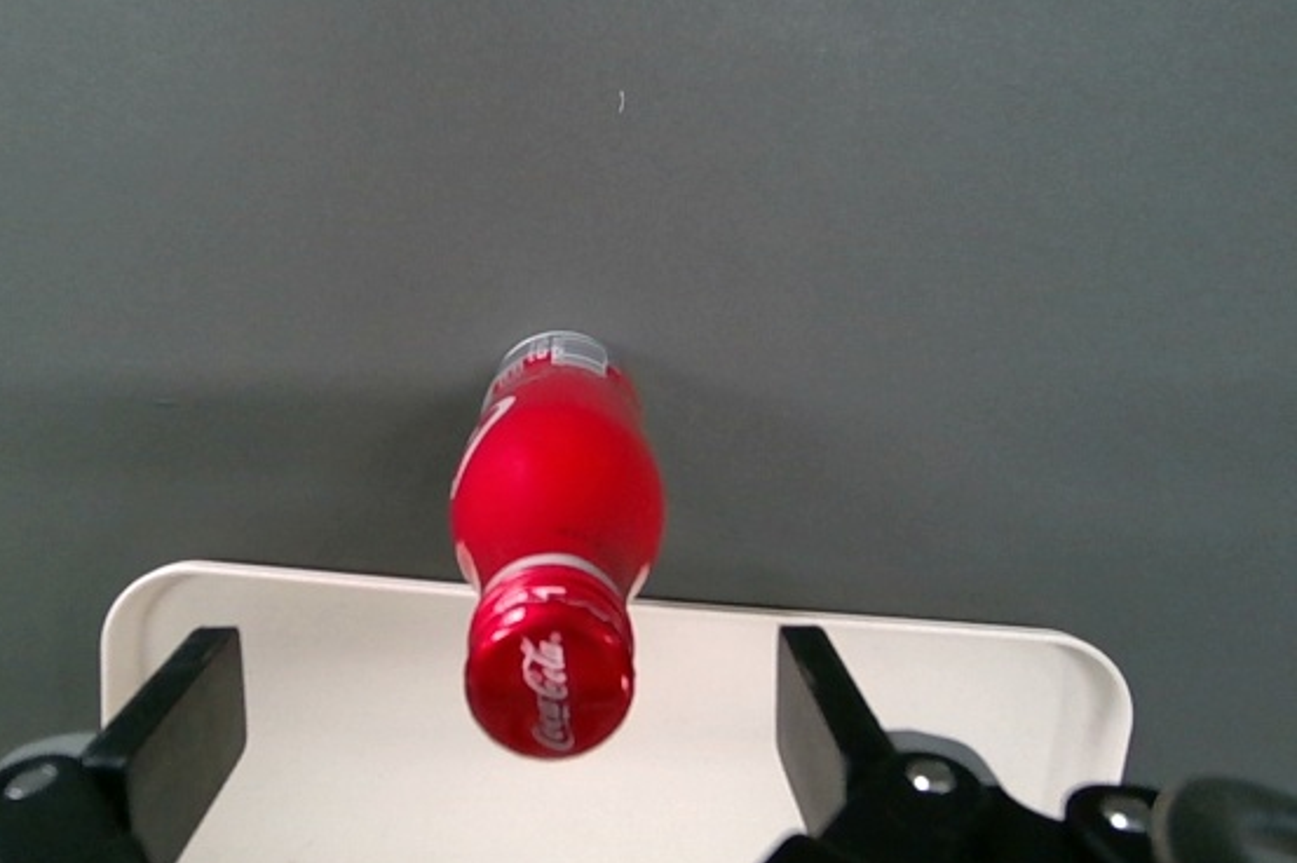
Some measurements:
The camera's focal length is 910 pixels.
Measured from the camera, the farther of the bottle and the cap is the bottle.
